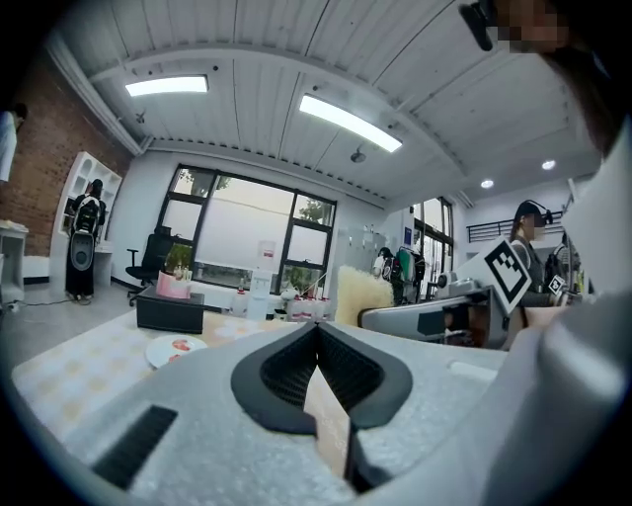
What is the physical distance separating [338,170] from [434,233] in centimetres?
454.2

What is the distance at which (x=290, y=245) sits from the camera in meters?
2.992

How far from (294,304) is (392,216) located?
3.209 m

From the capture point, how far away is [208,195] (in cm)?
247.1

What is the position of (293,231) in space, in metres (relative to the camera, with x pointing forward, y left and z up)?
(3.032, 0.464, 0.362)

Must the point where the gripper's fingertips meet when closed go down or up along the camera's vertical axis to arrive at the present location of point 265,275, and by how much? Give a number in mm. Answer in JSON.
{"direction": "down", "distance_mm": 344}

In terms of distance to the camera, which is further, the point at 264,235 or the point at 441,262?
the point at 441,262

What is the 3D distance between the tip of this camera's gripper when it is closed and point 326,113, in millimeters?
1777

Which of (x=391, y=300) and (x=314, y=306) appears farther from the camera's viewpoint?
(x=314, y=306)

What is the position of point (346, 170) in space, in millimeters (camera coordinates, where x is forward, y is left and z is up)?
(2702, -583, 1547)

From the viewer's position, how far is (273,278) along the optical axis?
9.270 feet

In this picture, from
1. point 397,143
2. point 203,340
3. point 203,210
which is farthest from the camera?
point 203,210

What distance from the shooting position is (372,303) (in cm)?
14.2

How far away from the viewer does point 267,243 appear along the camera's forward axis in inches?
90.83

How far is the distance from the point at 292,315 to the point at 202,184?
3063 millimetres

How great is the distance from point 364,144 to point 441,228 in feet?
17.897

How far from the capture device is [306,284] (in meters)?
3.052

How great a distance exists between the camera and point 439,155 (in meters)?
1.479

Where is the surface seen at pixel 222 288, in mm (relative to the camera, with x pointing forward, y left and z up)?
(2403, 1693, -703)

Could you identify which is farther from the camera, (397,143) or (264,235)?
(264,235)

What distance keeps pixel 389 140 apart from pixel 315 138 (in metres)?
1.172

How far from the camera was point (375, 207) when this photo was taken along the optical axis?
3465mm

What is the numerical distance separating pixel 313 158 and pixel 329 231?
5.030ft

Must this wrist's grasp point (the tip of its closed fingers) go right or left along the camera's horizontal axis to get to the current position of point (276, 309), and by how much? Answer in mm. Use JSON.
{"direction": "left", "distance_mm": 678}

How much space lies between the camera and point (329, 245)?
3238 mm

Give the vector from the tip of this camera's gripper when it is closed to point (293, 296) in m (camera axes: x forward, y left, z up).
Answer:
(2.303, 0.385, -0.744)

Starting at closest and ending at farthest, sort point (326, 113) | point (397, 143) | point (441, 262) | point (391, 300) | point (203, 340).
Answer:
point (391, 300) < point (203, 340) < point (326, 113) < point (397, 143) < point (441, 262)
